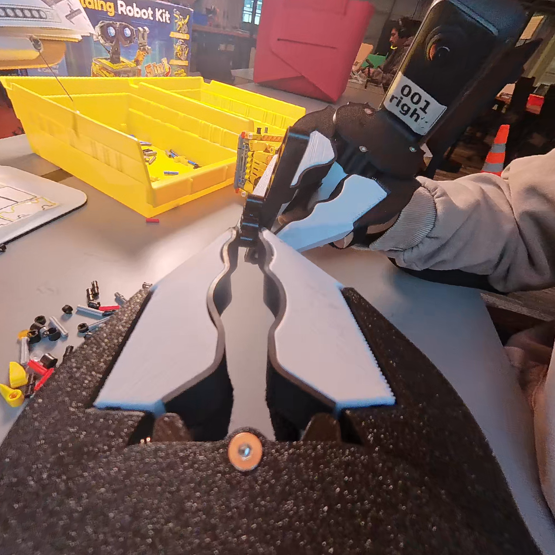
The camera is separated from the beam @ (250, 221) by 0.14 m.
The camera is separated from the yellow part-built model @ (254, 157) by 0.40 m.
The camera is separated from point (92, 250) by 0.30 m.
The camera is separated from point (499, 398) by 0.28 m.
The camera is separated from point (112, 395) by 0.06 m.
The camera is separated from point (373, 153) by 0.21 m.
